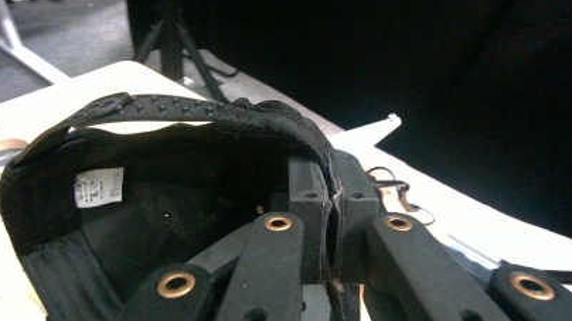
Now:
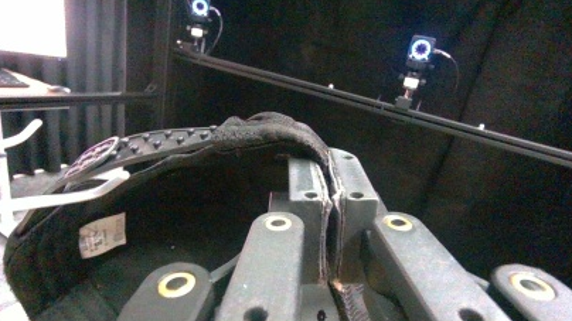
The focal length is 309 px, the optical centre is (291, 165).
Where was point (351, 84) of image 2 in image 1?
out of view
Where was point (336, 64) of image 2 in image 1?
out of view
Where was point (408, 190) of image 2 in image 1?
[468, 20]
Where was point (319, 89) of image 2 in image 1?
out of view
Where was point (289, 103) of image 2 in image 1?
out of view
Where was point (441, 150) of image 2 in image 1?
out of view
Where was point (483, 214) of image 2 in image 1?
[560, 54]
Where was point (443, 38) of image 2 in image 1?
out of view
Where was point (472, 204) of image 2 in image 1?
[550, 40]
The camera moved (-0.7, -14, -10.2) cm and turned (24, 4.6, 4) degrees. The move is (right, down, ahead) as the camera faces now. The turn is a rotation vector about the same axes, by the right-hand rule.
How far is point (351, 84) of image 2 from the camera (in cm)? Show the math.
In image 1: out of view, so can't triangulate
Depth ≈ 114.3 cm
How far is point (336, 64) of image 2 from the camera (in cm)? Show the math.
In image 1: out of view, so can't triangulate
Depth ≈ 115.2 cm
